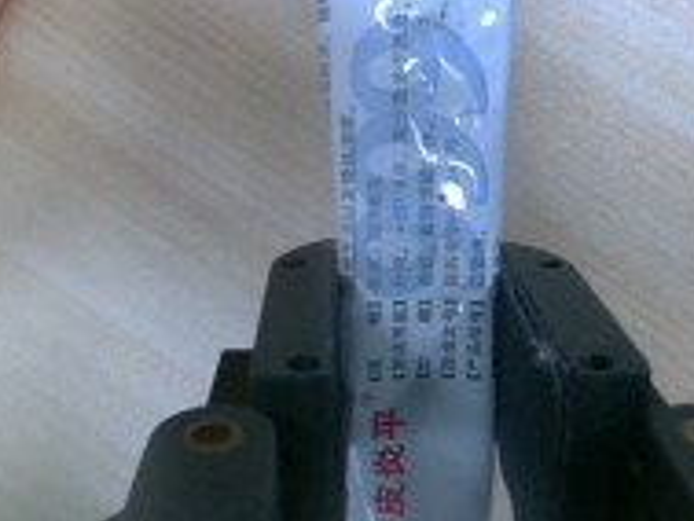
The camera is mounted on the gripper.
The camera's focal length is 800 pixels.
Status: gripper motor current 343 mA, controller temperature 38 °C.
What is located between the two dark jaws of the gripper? A white tube with printed text is between the two dark jaws.
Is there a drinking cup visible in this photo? No, there is no drinking cup visible.
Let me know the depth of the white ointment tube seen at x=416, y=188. 9.1 centimetres
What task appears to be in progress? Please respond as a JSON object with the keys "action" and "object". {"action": "grasping", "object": "white tube with printed text"}
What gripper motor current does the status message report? 343 mA
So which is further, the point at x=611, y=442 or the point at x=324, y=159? the point at x=324, y=159
